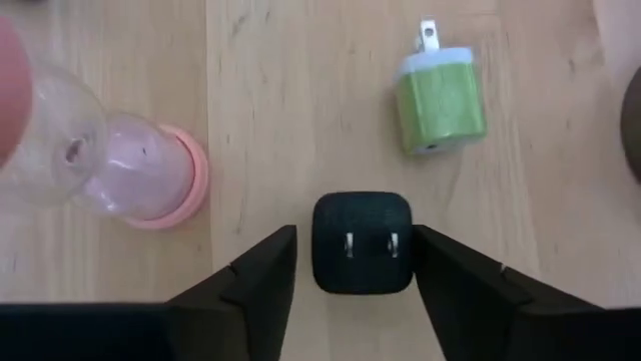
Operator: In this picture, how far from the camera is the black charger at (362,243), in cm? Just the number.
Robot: 9.6
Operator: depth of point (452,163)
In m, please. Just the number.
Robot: 0.142
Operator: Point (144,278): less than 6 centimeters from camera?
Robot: Nope.
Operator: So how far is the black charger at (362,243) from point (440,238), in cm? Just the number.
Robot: 2.2
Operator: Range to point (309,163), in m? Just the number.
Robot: 0.141
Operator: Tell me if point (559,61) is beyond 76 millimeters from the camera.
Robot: Yep.
